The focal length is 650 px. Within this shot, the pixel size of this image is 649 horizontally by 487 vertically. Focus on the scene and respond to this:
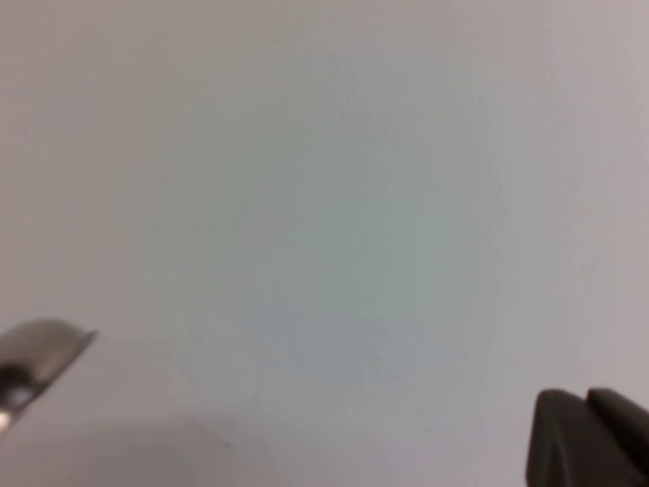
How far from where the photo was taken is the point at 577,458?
0.09 meters

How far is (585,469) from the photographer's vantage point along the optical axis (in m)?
0.09

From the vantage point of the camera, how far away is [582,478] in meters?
0.09

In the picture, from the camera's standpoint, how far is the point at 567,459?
93 millimetres

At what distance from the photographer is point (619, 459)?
89 mm

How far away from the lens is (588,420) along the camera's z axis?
100 millimetres

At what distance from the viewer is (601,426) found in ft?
0.32

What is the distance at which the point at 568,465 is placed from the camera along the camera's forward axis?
92mm

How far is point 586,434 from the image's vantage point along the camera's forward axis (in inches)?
3.76
